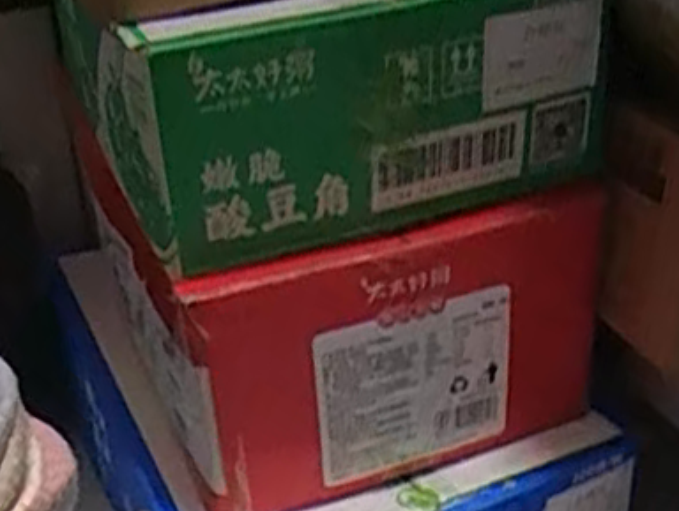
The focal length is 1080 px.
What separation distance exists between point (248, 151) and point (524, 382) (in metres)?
0.23

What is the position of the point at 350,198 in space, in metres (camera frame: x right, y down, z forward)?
(0.006, -0.029, 0.553)

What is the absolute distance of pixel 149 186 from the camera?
53.7 cm

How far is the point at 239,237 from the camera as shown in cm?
54.5

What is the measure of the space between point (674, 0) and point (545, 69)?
6.9cm

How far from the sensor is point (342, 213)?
0.56m

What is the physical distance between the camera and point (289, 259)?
55.0 centimetres

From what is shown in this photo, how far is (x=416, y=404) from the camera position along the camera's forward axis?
615 millimetres

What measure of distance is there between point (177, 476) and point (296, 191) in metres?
0.24

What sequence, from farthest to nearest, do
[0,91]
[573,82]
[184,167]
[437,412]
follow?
[0,91] > [437,412] > [573,82] > [184,167]

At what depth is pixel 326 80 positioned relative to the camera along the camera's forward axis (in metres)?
0.51

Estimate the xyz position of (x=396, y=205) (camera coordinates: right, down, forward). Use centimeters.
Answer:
(3.0, -2.6, 56.6)

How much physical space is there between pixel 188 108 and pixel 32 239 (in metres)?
0.33

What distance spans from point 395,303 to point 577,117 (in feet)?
0.45

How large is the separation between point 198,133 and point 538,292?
22.1cm

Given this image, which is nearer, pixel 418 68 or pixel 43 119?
pixel 418 68

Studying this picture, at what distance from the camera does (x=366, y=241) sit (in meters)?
0.56

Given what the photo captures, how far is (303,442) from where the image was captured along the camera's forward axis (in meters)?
0.60

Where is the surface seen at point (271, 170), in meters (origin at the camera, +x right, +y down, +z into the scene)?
(-0.033, -0.041, 0.526)

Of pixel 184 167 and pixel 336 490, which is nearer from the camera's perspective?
pixel 184 167

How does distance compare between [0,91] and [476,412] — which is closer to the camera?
[476,412]

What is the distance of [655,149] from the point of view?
56.4cm

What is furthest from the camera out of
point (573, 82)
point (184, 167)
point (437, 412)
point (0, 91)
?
point (0, 91)
